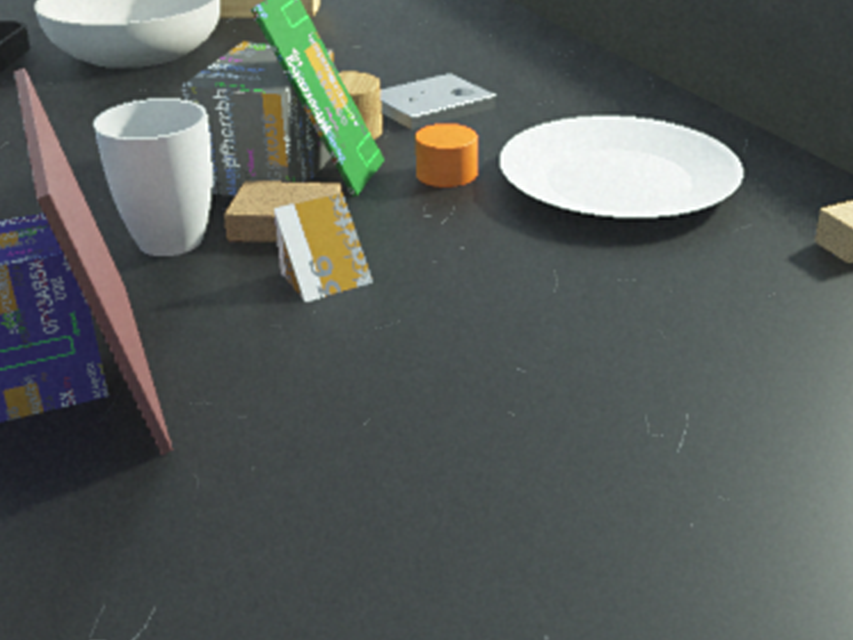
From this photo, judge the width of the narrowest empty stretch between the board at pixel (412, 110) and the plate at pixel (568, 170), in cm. 9
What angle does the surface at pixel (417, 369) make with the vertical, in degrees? 90
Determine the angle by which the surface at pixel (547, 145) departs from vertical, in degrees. 68
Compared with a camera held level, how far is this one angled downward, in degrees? 33
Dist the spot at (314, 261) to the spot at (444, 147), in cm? 17
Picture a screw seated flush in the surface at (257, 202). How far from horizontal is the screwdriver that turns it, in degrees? 90
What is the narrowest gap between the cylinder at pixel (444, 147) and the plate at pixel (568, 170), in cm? 2
